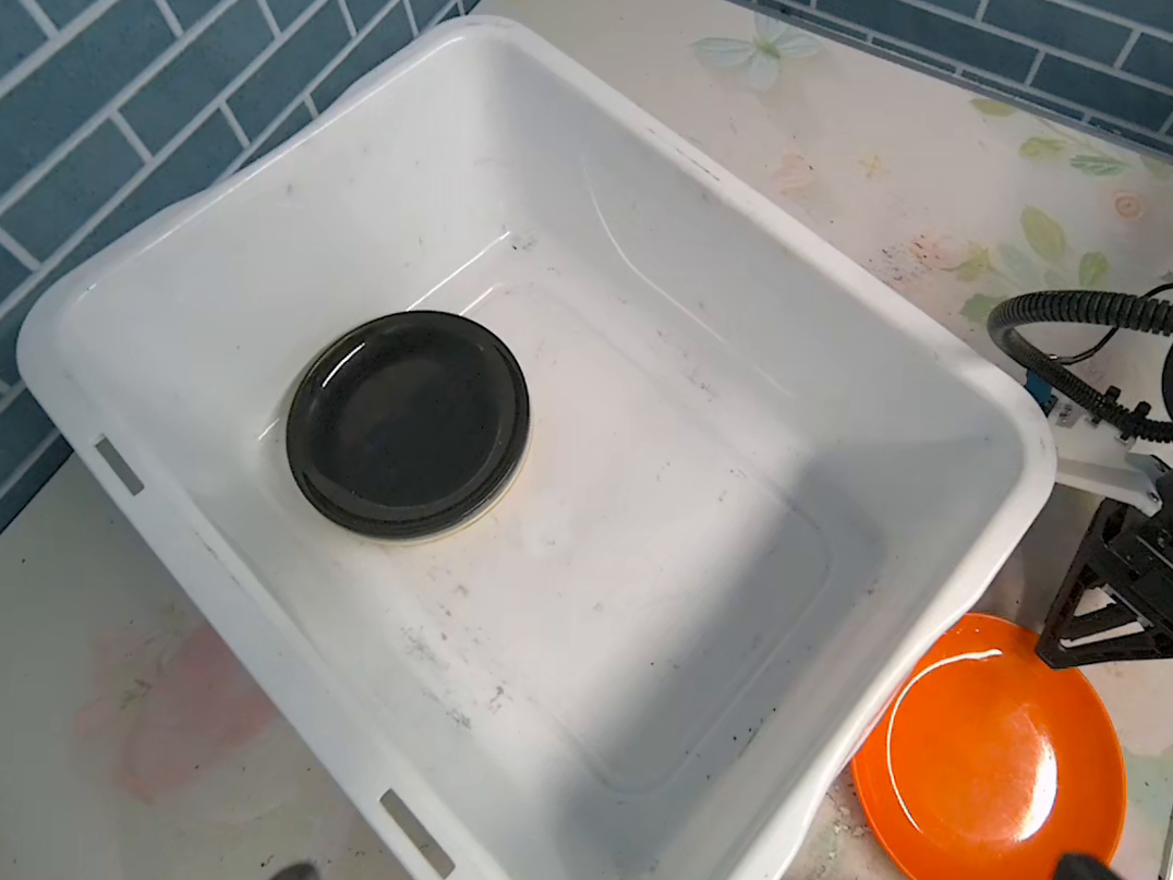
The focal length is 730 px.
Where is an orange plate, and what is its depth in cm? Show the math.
Position in the image: (990, 763)
Endpoints: (905, 871), (1090, 685)
Size in the image = sqrt((1090 - 905)**2 + (871 - 685)**2) = 262 px
Physical size ~ 14.7 cm
Distance from the camera = focal length * physical size / size in the image = 730 * 14.7 / 262 = 41.0 cm
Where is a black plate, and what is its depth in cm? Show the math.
Position in the image: (409, 409)
Endpoints: (288, 424), (528, 424)
Size in the image = 528 - 288 = 240 px
Physical size ~ 14.7 cm
Distance from the camera = focal length * physical size / size in the image = 730 * 14.7 / 240 = 44.7 cm
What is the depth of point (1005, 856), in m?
0.402
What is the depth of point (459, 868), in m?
0.266
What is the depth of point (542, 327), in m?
0.527
